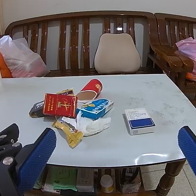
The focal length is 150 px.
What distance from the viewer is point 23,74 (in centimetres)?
111.3

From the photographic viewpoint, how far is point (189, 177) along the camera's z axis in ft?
2.195

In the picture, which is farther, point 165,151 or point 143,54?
point 143,54

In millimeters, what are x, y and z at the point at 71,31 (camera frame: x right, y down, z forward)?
(-289, -666, 1424)

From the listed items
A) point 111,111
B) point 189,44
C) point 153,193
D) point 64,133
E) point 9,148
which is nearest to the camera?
point 9,148

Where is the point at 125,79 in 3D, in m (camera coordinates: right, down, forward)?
(0.119, -0.080, 0.641)

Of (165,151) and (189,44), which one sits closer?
(165,151)

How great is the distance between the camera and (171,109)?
41.9 centimetres

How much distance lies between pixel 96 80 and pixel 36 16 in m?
1.387

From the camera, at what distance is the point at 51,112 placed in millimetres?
379

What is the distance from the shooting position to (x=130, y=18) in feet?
4.440

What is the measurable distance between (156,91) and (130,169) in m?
0.322

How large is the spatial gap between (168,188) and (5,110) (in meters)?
0.649

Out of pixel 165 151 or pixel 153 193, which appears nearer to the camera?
pixel 165 151

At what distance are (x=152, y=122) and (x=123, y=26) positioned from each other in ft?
4.308

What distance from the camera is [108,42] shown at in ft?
4.358

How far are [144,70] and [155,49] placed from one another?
271 millimetres

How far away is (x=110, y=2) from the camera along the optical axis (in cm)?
131.8

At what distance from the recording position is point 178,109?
0.413m

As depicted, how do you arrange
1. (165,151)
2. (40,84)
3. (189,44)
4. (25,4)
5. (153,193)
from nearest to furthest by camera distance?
(165,151) < (153,193) < (40,84) < (189,44) < (25,4)

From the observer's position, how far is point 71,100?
0.394 metres

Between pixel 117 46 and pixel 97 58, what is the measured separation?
0.217 meters

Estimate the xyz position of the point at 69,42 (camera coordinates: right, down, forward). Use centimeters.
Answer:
(-30.3, -56.2, 146.0)
